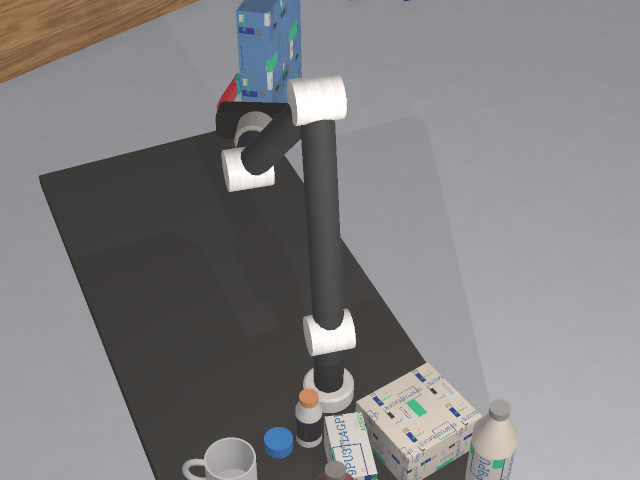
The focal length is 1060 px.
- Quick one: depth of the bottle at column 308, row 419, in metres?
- 1.66 meters.
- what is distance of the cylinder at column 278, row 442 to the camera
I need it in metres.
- 1.69 meters.
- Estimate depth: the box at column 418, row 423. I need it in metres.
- 1.65 meters.
